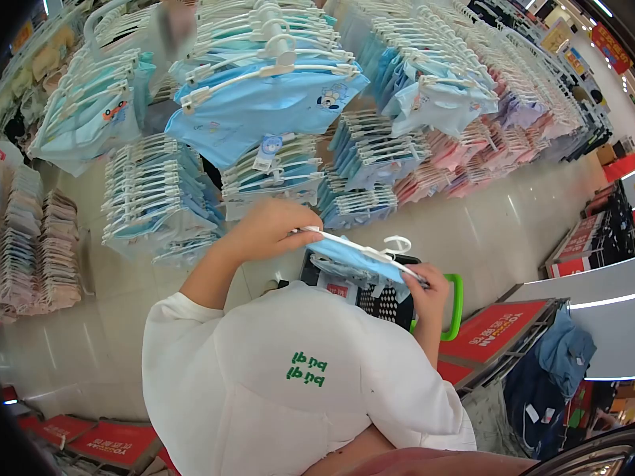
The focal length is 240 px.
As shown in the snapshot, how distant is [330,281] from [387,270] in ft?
3.60

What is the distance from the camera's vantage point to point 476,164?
3.846 feet

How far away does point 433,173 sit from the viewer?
1.14 metres

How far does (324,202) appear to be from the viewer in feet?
3.58

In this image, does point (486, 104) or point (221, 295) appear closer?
point (221, 295)

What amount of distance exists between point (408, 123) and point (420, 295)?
0.37m

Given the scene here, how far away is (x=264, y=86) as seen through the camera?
28.5cm

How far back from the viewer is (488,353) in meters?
0.88

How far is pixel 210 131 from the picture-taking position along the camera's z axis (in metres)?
0.31

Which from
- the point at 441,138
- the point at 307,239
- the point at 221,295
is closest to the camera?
the point at 307,239

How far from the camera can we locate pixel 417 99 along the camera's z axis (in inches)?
15.51

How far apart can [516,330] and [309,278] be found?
126.3cm

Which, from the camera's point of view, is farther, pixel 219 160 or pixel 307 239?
pixel 219 160

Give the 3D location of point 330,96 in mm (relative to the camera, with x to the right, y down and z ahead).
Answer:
(19, -241, 367)

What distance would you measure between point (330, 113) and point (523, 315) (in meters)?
1.58

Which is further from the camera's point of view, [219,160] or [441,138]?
[441,138]

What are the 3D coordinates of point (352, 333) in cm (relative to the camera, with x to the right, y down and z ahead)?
(3.8, 10.8, 25.9)

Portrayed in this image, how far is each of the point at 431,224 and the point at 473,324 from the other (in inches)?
32.58

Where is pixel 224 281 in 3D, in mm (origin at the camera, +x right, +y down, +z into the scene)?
(-131, 61, 322)

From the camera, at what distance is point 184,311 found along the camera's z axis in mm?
299

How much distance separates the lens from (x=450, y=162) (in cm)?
90.2

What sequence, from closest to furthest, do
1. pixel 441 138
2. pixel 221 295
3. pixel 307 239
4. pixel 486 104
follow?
pixel 307 239
pixel 221 295
pixel 486 104
pixel 441 138

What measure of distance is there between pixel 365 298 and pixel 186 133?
1.22 m
